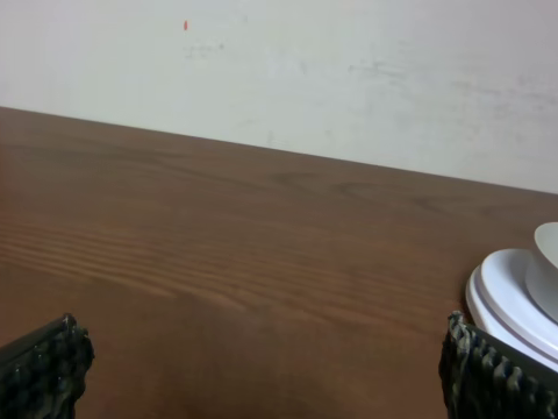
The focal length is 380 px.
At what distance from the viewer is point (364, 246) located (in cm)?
41.4

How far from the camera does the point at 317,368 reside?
275 mm

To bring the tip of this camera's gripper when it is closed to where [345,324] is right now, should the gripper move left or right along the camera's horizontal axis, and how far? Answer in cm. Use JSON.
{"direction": "right", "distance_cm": 5.9}

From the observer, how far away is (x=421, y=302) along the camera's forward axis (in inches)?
13.78

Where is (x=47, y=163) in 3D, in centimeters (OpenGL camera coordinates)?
(-29.9, 5.9, -47.5)

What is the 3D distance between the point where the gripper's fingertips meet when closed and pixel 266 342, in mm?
205

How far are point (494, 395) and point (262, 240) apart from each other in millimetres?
325

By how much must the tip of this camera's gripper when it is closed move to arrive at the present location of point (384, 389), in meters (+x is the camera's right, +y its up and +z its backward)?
(0.078, -0.094, -0.173)

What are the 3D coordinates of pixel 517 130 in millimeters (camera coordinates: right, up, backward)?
(354, 116, -566)

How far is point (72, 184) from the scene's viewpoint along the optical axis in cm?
44.3

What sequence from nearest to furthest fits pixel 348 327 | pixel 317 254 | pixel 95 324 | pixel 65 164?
pixel 95 324 → pixel 348 327 → pixel 317 254 → pixel 65 164

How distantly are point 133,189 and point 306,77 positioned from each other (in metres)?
0.291

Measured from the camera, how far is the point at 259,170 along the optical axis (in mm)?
539

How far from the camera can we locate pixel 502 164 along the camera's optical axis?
59.6 cm

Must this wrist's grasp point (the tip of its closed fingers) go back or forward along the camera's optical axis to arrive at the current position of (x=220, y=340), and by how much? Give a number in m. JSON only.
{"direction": "forward", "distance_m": 0.189}

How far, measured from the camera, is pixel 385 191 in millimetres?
532

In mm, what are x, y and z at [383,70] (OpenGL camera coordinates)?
(147, 197, -537)

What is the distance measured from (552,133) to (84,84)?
0.717 metres

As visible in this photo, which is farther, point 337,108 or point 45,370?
point 337,108

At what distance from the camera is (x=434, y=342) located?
0.311 meters

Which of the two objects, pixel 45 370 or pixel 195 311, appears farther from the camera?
pixel 195 311

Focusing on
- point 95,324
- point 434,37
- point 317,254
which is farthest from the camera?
point 434,37

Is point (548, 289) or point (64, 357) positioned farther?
point (548, 289)

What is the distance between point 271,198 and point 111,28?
34.9cm

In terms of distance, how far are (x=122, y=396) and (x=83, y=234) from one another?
7.30 inches

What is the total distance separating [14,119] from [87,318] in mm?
464

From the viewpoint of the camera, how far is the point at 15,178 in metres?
0.436
